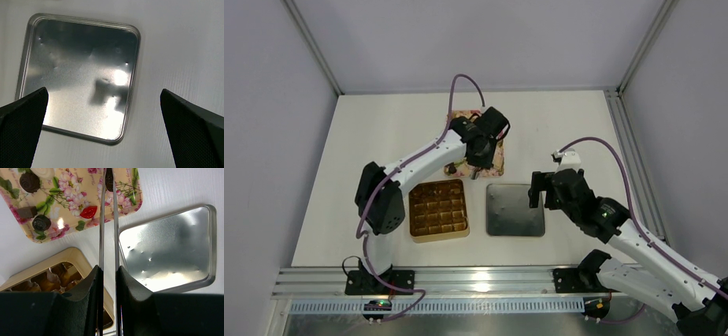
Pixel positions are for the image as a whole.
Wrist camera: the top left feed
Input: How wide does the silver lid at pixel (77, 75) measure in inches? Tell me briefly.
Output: It's about 7.5 inches across.
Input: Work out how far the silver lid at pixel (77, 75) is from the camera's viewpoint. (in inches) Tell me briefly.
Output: Maybe 11.8 inches.
